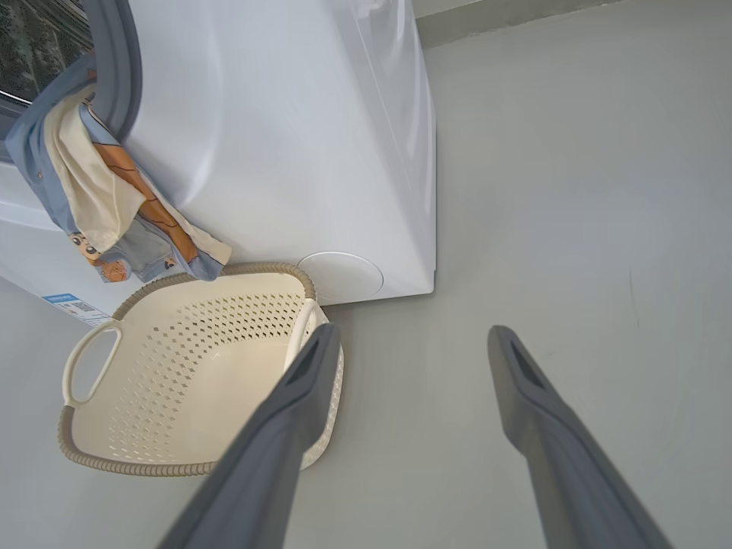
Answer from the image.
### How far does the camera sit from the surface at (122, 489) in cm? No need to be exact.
50 cm

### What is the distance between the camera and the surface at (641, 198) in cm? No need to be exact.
44 cm

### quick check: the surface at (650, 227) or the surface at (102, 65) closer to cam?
The surface at (102, 65)

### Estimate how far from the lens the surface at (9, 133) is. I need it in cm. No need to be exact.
37 cm

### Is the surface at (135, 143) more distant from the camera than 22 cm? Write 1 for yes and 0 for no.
1

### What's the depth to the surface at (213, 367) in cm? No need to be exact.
56 cm

